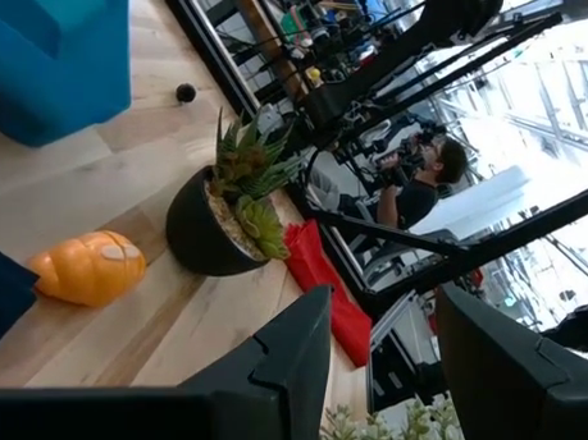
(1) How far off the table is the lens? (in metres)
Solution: Approx. 0.210 meters.
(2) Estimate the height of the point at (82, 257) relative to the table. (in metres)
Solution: Approx. 0.027 meters.
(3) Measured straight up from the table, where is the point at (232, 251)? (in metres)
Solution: Approx. 0.054 meters.
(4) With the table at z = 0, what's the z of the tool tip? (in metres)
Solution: Approx. 0.190 meters.
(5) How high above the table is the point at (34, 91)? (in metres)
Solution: Approx. 0.045 meters.
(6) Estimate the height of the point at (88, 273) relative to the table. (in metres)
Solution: Approx. 0.026 meters.
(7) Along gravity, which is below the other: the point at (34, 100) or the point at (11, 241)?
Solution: The point at (11, 241).
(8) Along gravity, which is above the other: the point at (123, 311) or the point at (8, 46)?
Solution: The point at (8, 46).
